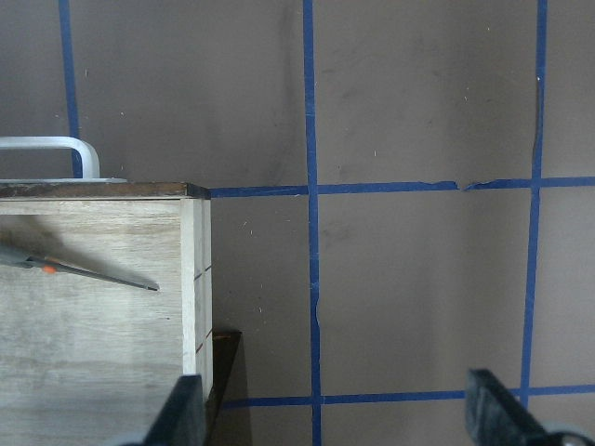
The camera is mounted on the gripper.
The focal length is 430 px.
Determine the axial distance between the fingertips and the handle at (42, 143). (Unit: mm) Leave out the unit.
168
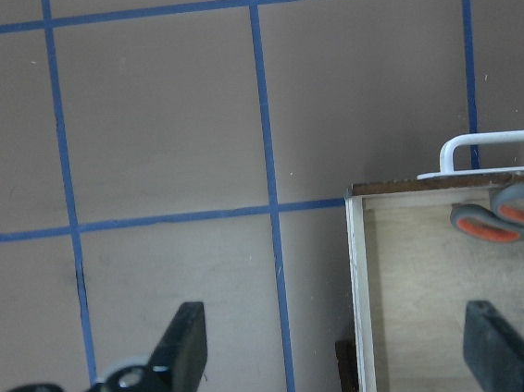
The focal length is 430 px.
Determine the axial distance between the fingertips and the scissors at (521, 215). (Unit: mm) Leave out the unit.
197
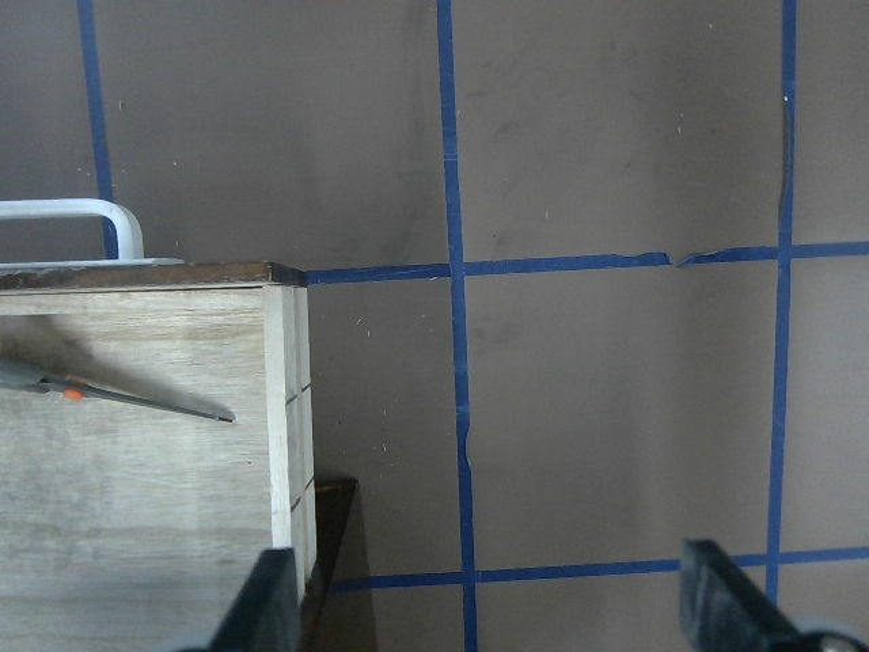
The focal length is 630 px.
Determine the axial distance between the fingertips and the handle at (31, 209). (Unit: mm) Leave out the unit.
146
